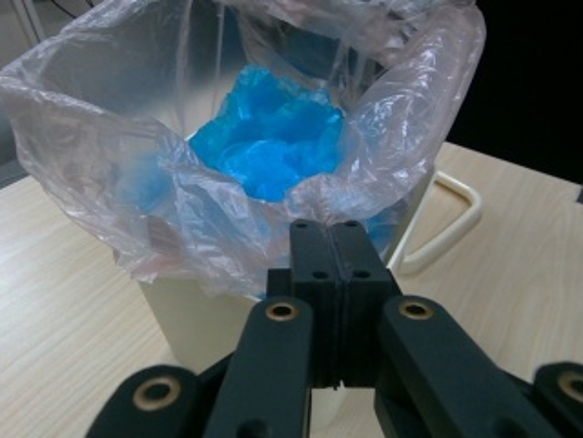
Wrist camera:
I'd like the distance from the camera to the bin at (186, 320).
0.236 m
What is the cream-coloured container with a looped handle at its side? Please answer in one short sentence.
It is a small waste bin.
Estimate the camera's range to the spot at (472, 210).
0.422 m
what depth is the spot at (126, 292) at
0.344 m
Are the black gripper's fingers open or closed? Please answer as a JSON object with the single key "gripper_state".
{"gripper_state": "closed"}
distance from camera to the table at (6, 302)?
0.334 m
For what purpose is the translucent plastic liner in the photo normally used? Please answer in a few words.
Collecting rubbish
